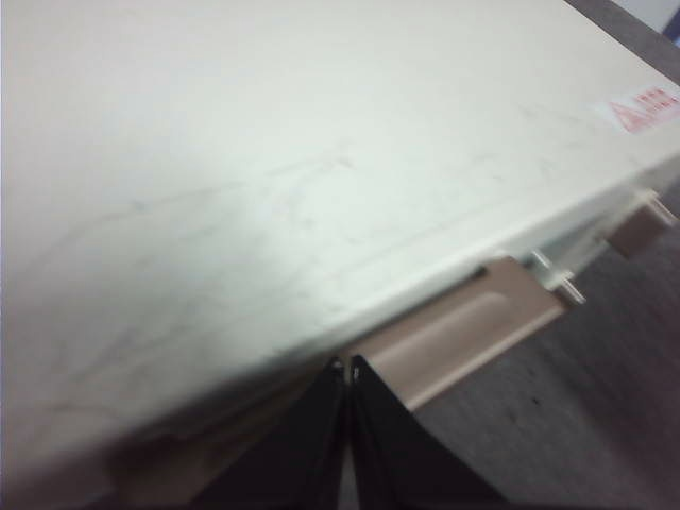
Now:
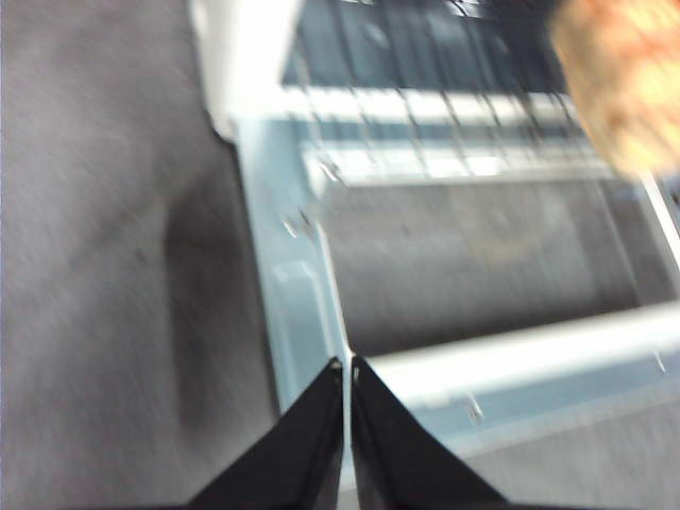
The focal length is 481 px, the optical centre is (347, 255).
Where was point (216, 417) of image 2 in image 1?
out of view
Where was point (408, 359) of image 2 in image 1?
out of view
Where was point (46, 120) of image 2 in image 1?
out of view
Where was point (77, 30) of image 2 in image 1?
out of view
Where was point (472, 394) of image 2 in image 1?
out of view
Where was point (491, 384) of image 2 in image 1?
out of view
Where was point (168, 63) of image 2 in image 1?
out of view
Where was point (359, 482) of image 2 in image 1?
on the gripper
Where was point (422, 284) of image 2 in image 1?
out of view
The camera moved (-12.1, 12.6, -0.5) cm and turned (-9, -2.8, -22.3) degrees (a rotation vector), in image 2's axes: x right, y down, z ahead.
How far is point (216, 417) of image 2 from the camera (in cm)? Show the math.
Same point in image 1: out of view, so can't triangulate
Estimated depth ≈ 21.9 cm
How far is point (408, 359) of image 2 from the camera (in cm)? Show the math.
Same point in image 1: out of view, so can't triangulate
Estimated depth ≈ 21.5 cm
